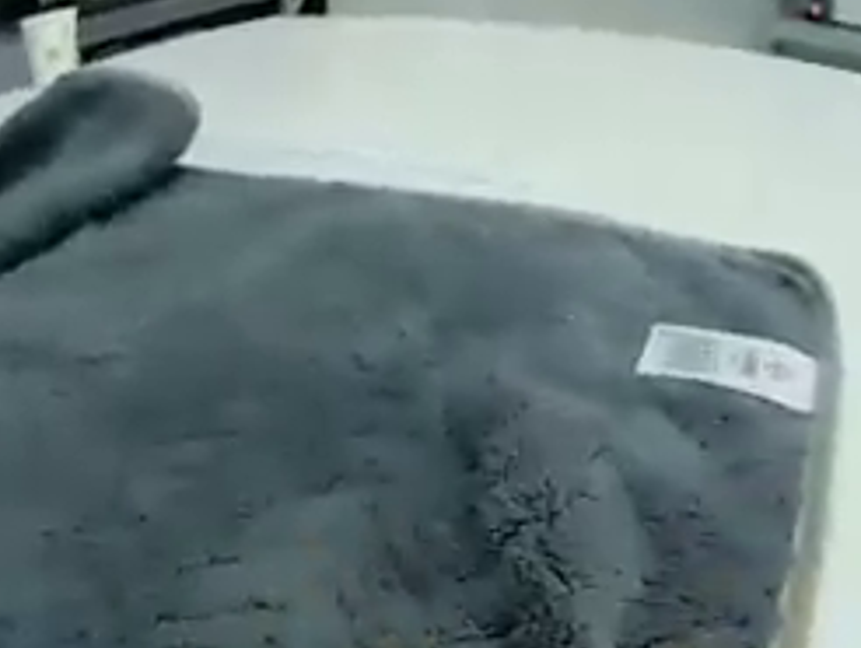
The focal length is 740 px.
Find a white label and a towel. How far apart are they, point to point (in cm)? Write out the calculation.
White label: pixel (733, 366), depth ≈ 21.4 cm
Towel: pixel (190, 471), depth ≈ 16.9 cm
Gap across the image ≈ 14.6 cm
Depth gap = 21.4 - 16.9 = 4.5 cm
Total distance = sqrt(gap across the image^2 + depth gap^2) = sqrt(14.6^2 + 4.5^2) = 15.3 cm
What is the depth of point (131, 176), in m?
0.316
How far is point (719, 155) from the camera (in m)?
0.427
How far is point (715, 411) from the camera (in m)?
0.196
